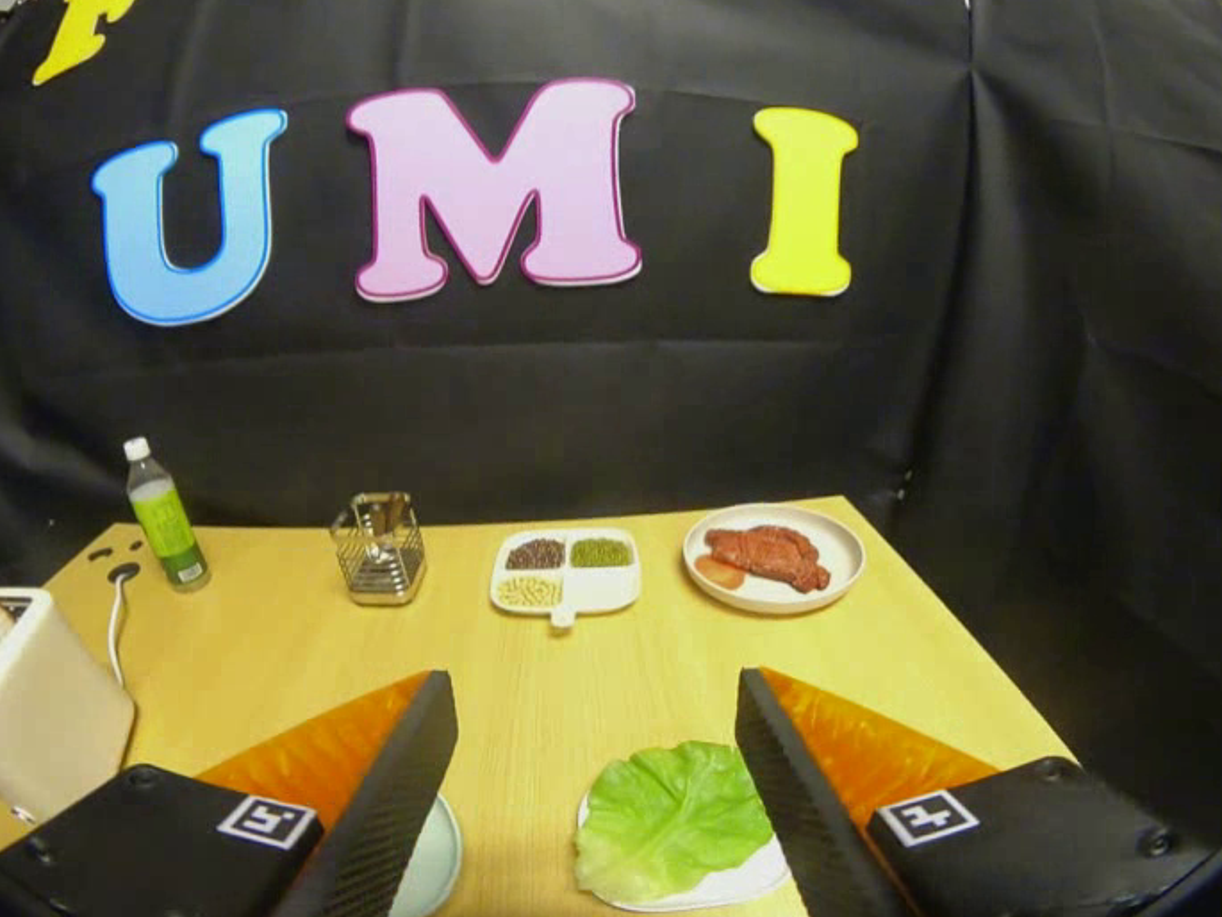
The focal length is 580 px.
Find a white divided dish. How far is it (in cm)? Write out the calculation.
Pixel: (596, 586)
Endpoints: (491, 578), (641, 578)
Size in pixels = 641 - 491 = 150 px
Physical size: about 16.6 cm
Distance from the camera = focal length * physical size / size in pixels = 580 * 16.6 / 150 = 64.2 cm
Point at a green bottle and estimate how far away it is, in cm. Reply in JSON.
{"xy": [152, 493], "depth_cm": 53.2}
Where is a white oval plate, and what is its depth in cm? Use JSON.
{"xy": [762, 594], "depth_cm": 58.0}
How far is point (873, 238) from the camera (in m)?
0.758
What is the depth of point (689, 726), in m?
0.417
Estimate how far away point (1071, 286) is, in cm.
64.9
